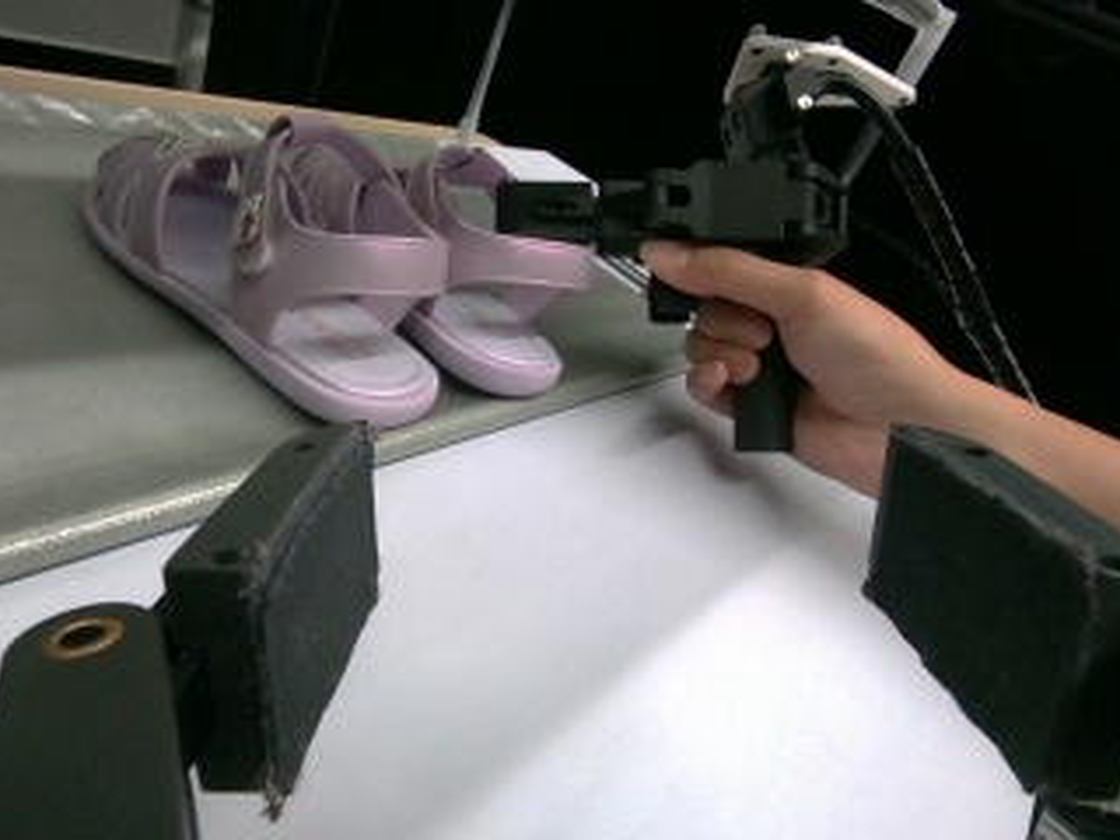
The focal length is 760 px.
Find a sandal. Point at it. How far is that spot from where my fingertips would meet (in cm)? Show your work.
Where the fingertips would meet: pixel (624, 470), depth: about 11.4 cm
Sandal: pixel (267, 232), depth: about 22.4 cm
Ahead = object depth - fingertip depth = 22.4 - 11.4 = 11.0 cm
Right of the fingertips: about -9.6 cm
Down from the fingertips: about -6.3 cm
Distance = sqrt(ahead^2 + right^2 + down^2) = sqrt(11.0^2 + (-9.6)^2 + (-6.3)^2) = 15.9 cm
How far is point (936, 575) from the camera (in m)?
0.09
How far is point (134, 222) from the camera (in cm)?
26.0
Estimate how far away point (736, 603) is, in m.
0.26
